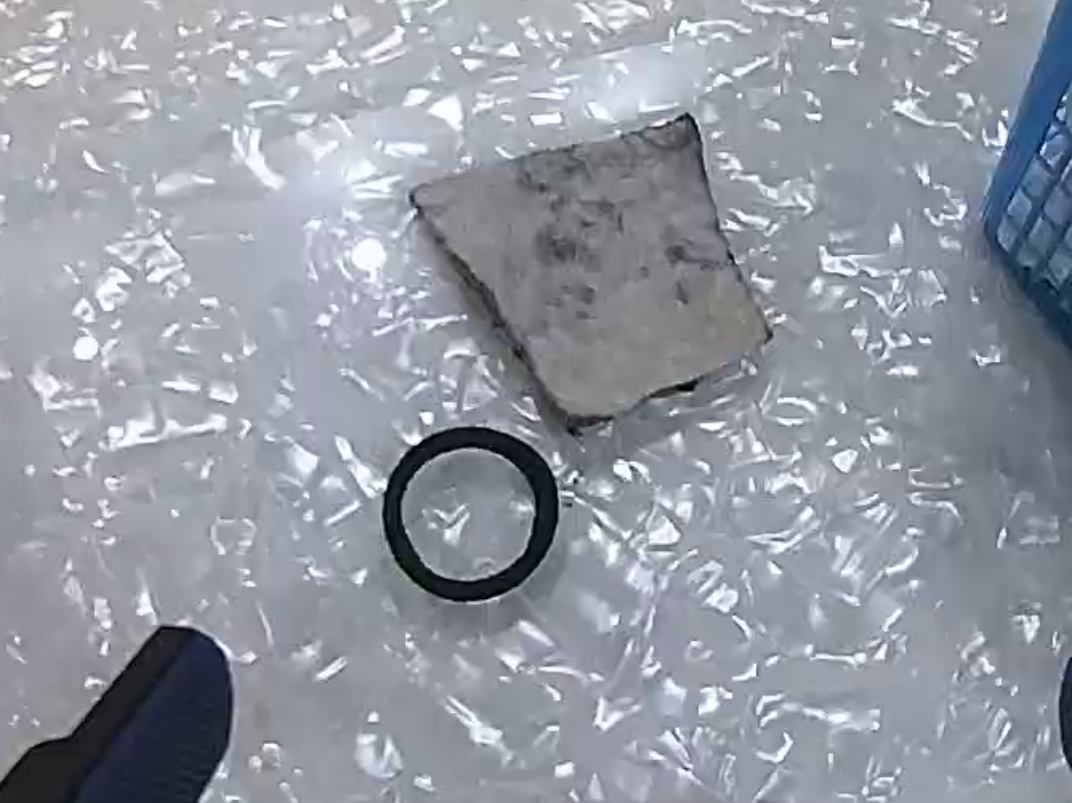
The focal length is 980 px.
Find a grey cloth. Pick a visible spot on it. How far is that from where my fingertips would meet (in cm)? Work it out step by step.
Where the fingertips would meet: at (637, 600), depth ~ 13.1 cm
Grey cloth: at (593, 276), depth ~ 29.1 cm
Ahead = object depth - fingertip depth = 29.1 - 13.1 = 16.0 cm
Right of the fingertips ~ -1.3 cm
Down from the fingertips ~ -5.5 cm
Distance = sqrt(ahead**2 + right**2 + down**2) = sqrt(16.0**2 + (-1.3)**2 + (-5.5)**2) = 17.0 cm
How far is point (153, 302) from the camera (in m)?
0.281
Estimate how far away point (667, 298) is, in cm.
28.8
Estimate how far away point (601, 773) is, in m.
0.229
